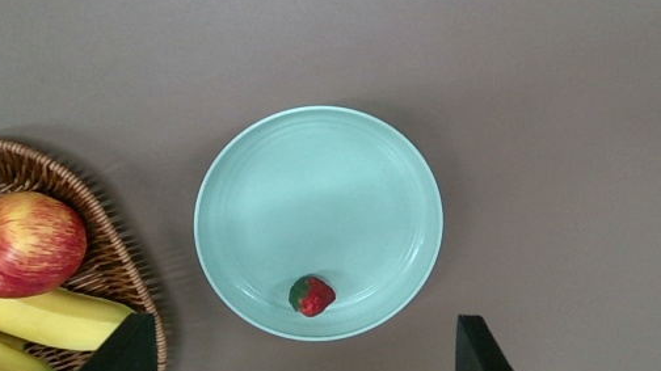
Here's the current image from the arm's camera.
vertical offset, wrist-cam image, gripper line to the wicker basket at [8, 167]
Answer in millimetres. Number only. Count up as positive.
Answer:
18
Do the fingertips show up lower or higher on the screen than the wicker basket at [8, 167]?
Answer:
lower
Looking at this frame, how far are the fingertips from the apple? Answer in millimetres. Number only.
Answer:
265
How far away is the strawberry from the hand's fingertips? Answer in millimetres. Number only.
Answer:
254
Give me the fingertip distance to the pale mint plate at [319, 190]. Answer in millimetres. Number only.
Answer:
256
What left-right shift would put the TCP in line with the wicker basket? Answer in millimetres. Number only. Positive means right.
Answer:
-240
